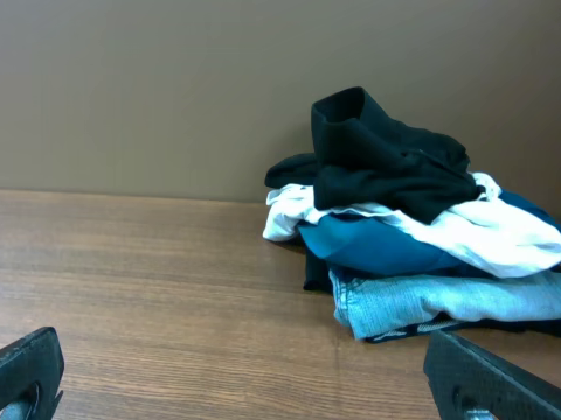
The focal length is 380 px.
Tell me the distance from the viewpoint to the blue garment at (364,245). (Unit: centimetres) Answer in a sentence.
The camera depth at the blue garment at (364,245) is 34.6 cm.
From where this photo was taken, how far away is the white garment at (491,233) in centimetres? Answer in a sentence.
From the lens, the white garment at (491,233) is about 33.8 cm away.
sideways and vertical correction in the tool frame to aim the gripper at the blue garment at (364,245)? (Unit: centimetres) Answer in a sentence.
In the tool frame, pointing the fingers straight at the blue garment at (364,245) calls for a shift of 10.0 cm to the right and 10.3 cm down.
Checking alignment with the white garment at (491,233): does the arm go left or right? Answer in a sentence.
To grasp the white garment at (491,233), the jaws have to slide right.
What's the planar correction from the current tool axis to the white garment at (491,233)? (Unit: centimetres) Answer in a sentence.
To line the gripper up with the white garment at (491,233) in its own frame, it should move 21.3 cm to the right and 9.0 cm down.
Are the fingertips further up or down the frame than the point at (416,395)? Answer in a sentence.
The fingertips are further up in the frame.
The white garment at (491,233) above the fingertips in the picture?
Yes.
